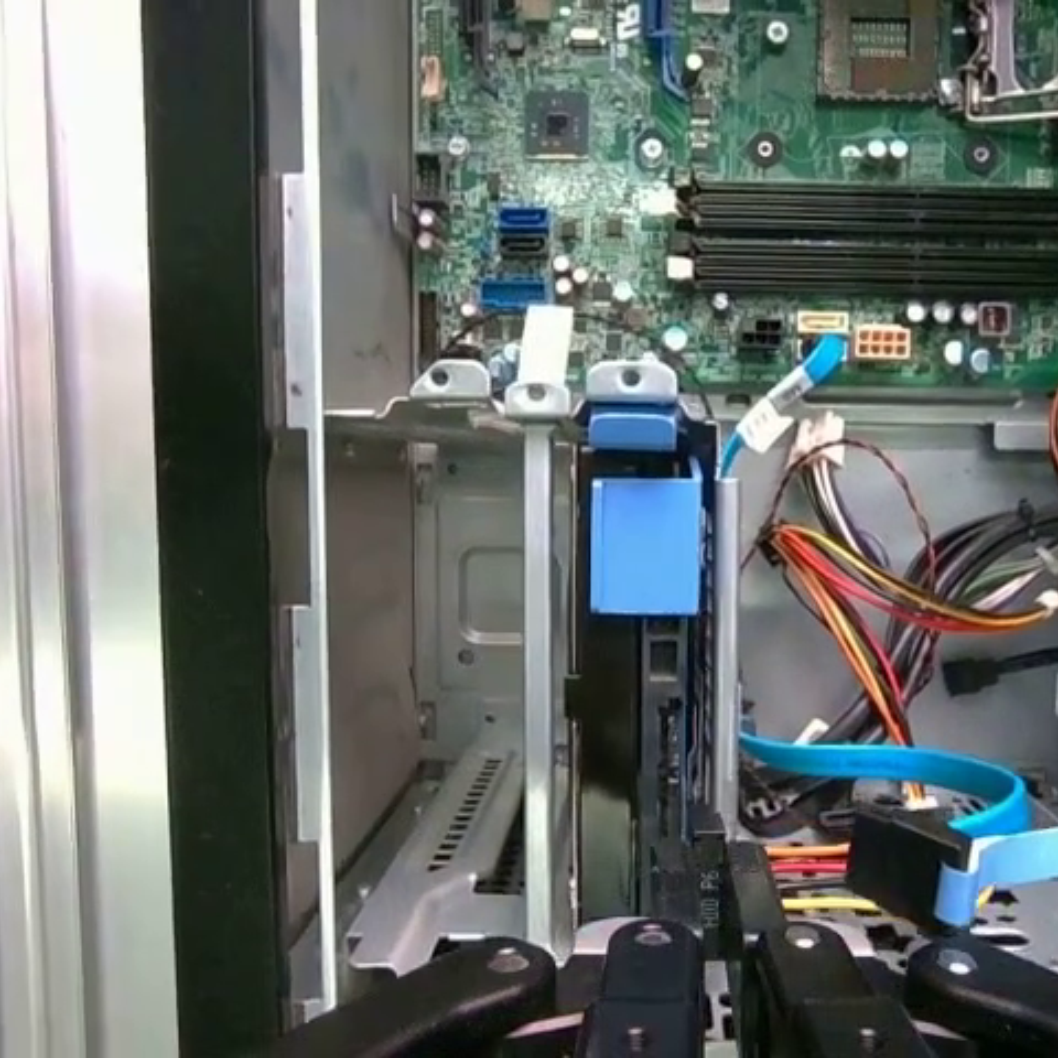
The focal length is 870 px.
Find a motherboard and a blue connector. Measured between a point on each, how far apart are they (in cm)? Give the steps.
Motherboard: pixel (737, 177), depth ≈ 30.0 cm
Blue connector: pixel (501, 296), depth ≈ 29.8 cm
Gap in the image plane ≈ 9.1 cm
Depth gap = 30.0 - 29.8 = 0.2 cm
Distance = √(gap in the image plane² + depth gap²) = √(9.1² + 0.2²) = 9.1 cm
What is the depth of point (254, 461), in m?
0.150
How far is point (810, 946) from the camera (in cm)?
10.8
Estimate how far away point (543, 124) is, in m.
0.297
